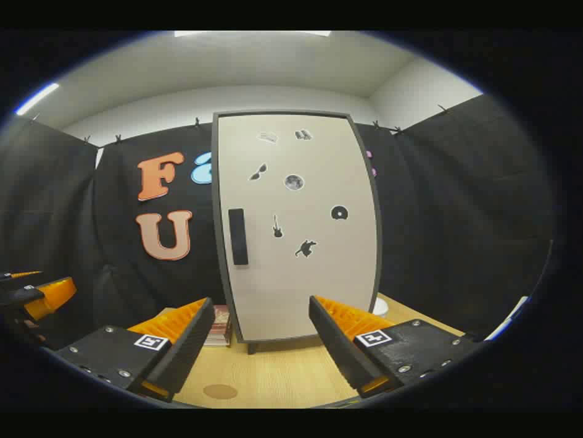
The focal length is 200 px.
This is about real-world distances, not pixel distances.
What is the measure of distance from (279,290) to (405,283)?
3.014 feet

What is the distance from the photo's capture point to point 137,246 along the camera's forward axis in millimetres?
729

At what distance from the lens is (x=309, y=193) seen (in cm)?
44.5

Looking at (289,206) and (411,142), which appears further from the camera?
(411,142)

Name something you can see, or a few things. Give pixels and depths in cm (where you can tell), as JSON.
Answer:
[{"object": "round brown coaster", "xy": [219, 391]}, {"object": "cabinet door", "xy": [299, 226], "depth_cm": 43.4}]

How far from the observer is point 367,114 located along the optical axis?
1.74 metres

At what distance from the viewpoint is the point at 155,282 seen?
73.4cm

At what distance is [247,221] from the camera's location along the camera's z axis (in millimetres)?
408

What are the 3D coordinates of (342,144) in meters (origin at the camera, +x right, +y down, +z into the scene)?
(0.143, -0.223, 0.482)

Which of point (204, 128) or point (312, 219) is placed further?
point (204, 128)

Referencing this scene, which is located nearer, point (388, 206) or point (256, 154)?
point (256, 154)

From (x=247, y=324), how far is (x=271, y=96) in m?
1.76

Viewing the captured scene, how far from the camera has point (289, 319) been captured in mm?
416

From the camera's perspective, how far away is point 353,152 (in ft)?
1.60

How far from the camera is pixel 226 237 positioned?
39.4 cm

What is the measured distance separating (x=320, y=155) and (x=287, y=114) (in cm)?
16.2

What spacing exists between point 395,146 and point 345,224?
934mm

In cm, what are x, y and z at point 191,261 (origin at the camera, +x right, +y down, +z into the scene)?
(-46.0, 22.4, 80.7)
